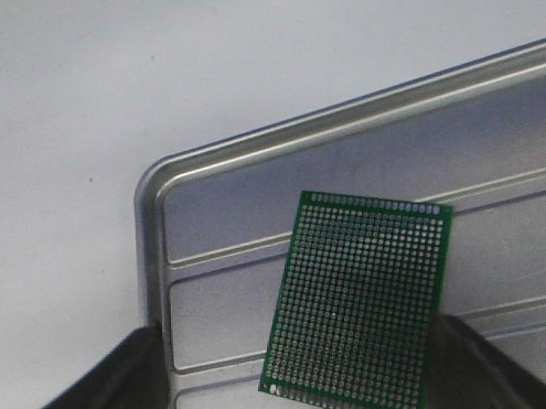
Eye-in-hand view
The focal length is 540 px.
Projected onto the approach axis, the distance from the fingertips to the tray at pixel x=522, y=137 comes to 10 centimetres.
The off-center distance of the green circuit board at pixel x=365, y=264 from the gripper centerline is 3 centimetres to the right.
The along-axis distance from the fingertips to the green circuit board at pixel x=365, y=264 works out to 9 centimetres.
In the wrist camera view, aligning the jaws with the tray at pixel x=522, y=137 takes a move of 8 centimetres to the right and 3 centimetres up.
